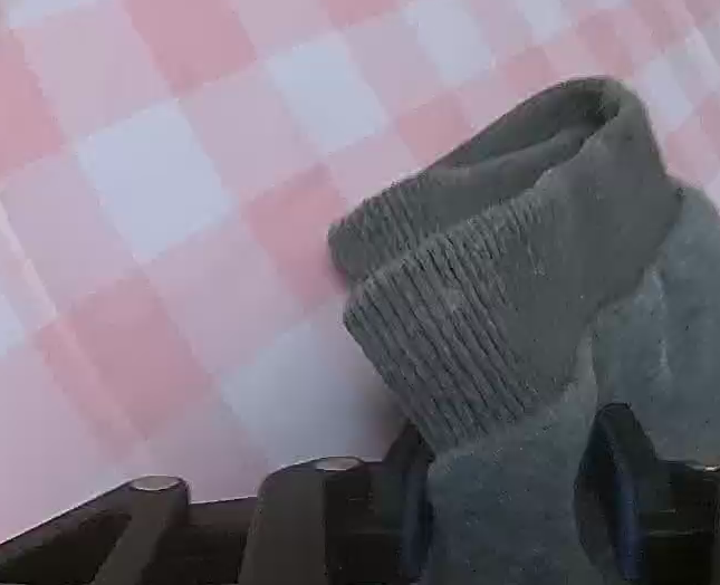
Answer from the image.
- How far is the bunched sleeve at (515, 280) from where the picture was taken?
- Approximately 13.0cm.
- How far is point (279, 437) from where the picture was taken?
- Approximately 15.7cm.
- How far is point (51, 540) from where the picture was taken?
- Approximately 8.7cm.
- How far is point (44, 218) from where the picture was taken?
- Approximately 13.9cm.
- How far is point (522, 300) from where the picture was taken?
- Approximately 12.9cm.
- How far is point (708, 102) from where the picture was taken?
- Approximately 31.5cm.
